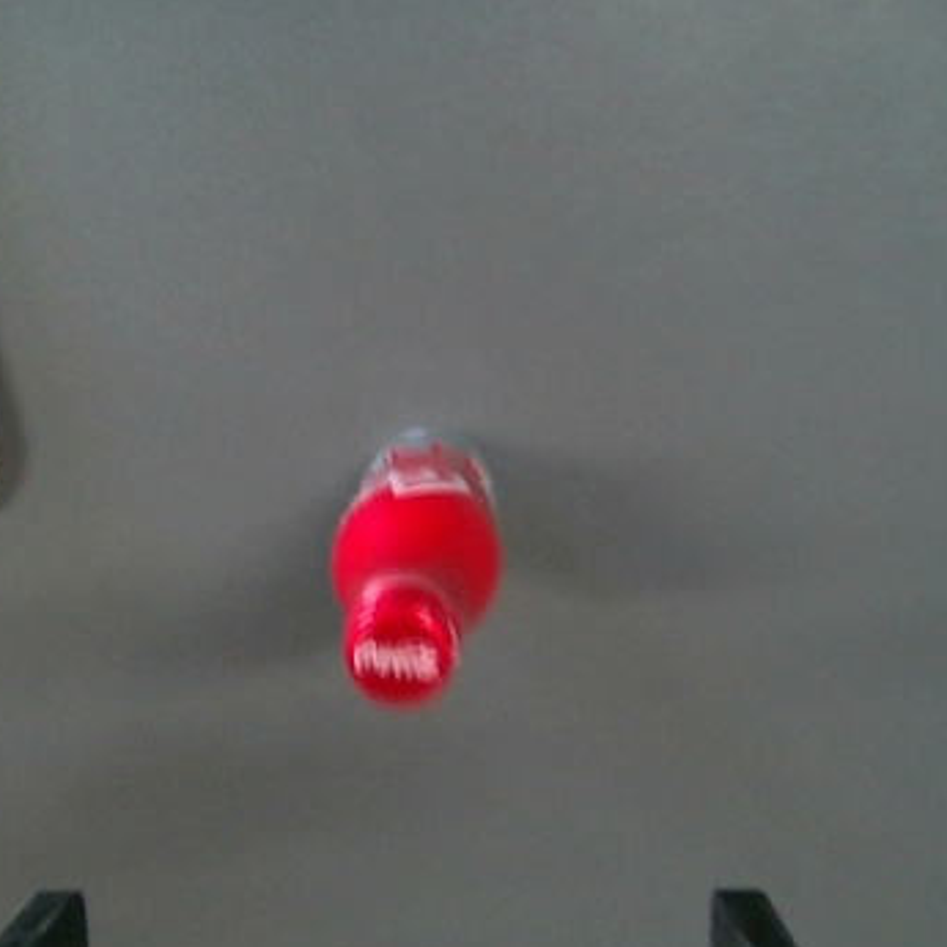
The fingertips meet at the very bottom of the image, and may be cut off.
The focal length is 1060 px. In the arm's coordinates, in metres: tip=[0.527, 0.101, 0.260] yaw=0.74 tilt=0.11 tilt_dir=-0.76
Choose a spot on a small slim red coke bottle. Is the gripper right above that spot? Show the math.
Small slim red coke bottle: at (415, 547)
Going straight down, the gripper lands at: (413, 644)
Error right in the image: about -0.001 m
Error up in the image: about 0.016 m
Image right, in the arm's axes = (cos(yaw), sin(yaw)) = (cos(0.74), sin(0.74)) = (0.738, 0.674)
Image up, in the arm's axes = (-sin(yaw), cos(yaw)) = (-0.674, 0.738)
Move = error right * image right + error up * image up = -0.001 * (0.738, 0.674) + 0.016 * (-0.674, 0.738) = (-0.012, 0.011) m
Goal = tip + move = (0.527, 0.101) + (-0.012, 0.011) = (0.515, 0.112) m
Distance to move = sqrt((-0.012)^2 + 0.011^2) = 0.016 m
Lined up (within 0.02 m)? 0.016 < 0.02, so yes
